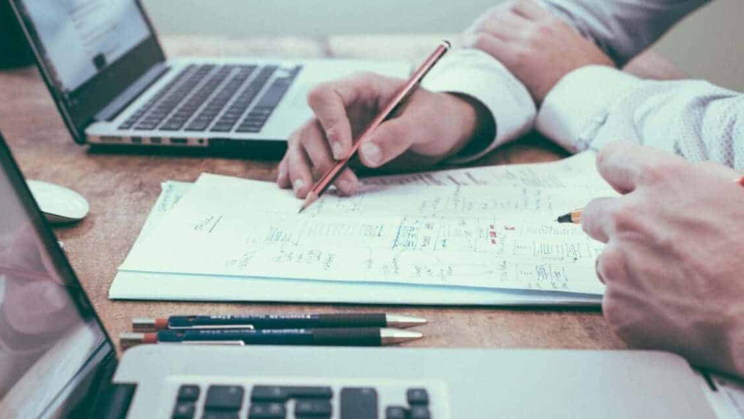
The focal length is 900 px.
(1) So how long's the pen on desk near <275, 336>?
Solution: 0.141 metres.
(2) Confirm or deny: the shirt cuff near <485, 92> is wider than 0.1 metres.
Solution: Nope.
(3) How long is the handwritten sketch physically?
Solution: 0.254 metres.
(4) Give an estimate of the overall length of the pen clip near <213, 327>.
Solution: 0.041 metres.
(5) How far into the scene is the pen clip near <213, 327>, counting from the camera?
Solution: 0.433 metres.
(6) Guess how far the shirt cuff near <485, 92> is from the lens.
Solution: 0.642 metres.
